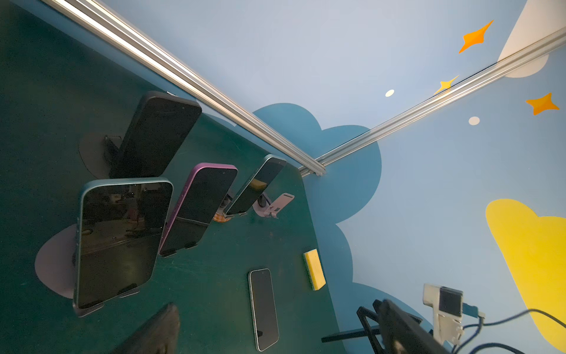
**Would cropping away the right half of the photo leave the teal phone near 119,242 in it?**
yes

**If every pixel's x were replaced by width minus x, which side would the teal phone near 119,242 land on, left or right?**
right

